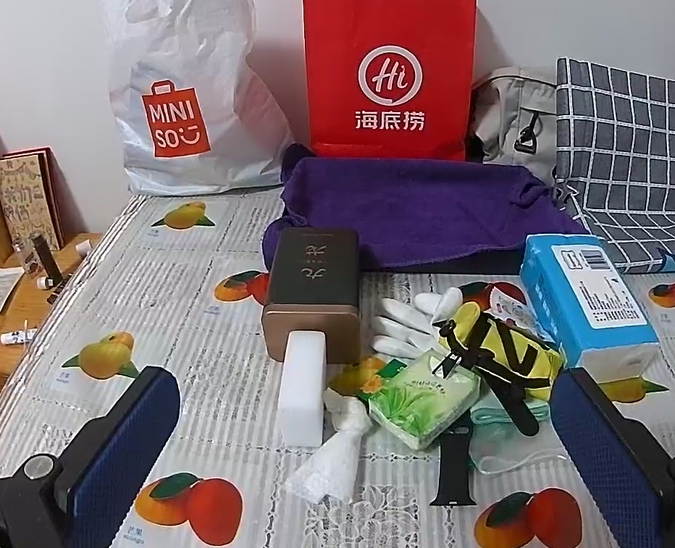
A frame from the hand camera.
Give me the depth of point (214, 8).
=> 436 millimeters.
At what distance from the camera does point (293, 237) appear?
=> 430 millimeters.
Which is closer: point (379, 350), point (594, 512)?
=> Point (594, 512).
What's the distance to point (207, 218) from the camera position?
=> 569 millimeters.
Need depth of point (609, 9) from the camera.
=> 542 millimeters.
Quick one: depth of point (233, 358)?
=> 397 millimeters.
